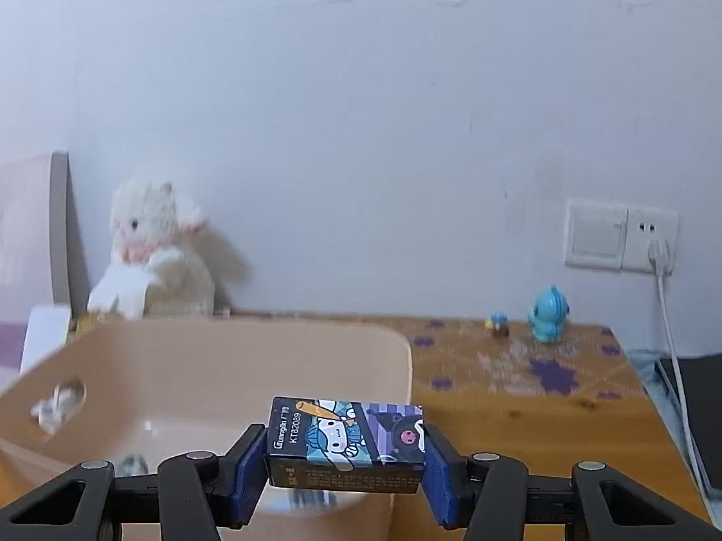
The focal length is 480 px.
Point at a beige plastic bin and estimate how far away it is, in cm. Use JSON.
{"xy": [167, 386], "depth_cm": 44.2}
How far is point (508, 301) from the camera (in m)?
0.651
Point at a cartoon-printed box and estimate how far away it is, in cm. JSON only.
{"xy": [321, 444], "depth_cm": 12.7}
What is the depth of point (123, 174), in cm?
69.6
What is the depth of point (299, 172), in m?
0.642
